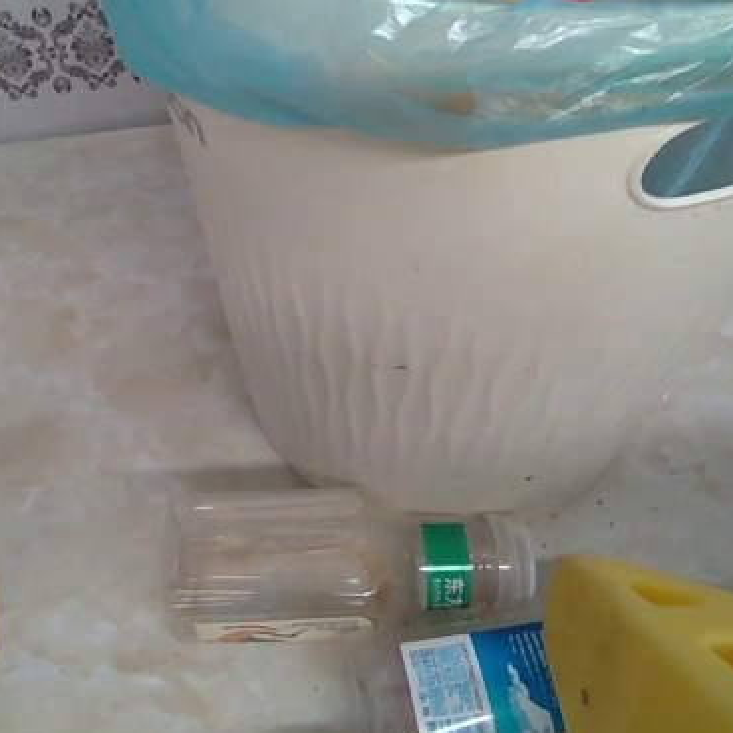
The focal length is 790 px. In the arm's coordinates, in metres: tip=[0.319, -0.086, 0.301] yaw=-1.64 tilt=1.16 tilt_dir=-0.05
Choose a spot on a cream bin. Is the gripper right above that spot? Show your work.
Cream bin: pixel (515, 300)
Going straight down, the gripper lands: below the picture
Gap right in the picture ≈ 0.066 m
Gap up in the picture ≈ 0.111 m
Picture right, in the arm's axes = (cos(yaw), sin(yaw)) = (cos(-1.64), sin(-1.64)) = (-0.069, -0.998)
Picture up, in the arm's axes = (-sin(yaw), cos(yaw)) = (0.998, -0.069)
Move = gap right · picture right + gap up · picture up = 0.066 · (-0.069, -0.998) + 0.111 · (0.998, -0.069) = (0.106, -0.074) m
Goal = tip + move = (0.319, -0.086) + (0.106, -0.074) = (0.425, -0.160) m
Length of the move = √(0.106² + (-0.074)²) = 0.129 m
Lined up (within 0.02 m)? 0.129 ≥ 0.02, so no
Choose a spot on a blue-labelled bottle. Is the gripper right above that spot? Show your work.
Blue-labelled bottle: pixel (465, 698)
Going straight down, the gripper lands: below the picture
Gap right in the picture ≈ 0.068 m
Gap up in the picture ≈ 0.044 m
Picture right, in the arm's axes = (cos(yaw), sin(yaw)) = (cos(-1.64), sin(-1.64)) = (-0.069, -0.998)
Picture up, in the arm's axes = (-sin(yaw), cos(yaw)) = (0.998, -0.069)
Move = gap right · picture right + gap up · picture up = 0.068 · (-0.069, -0.998) + 0.044 · (0.998, -0.069) = (0.039, -0.071) m
Goal = tip + move = (0.319, -0.086) + (0.039, -0.071) = (0.358, -0.157) m
Length of the move = √(0.039² + (-0.071)²) = 0.081 m
Lined up (within 0.02 m)? 0.081 ≥ 0.02, so no
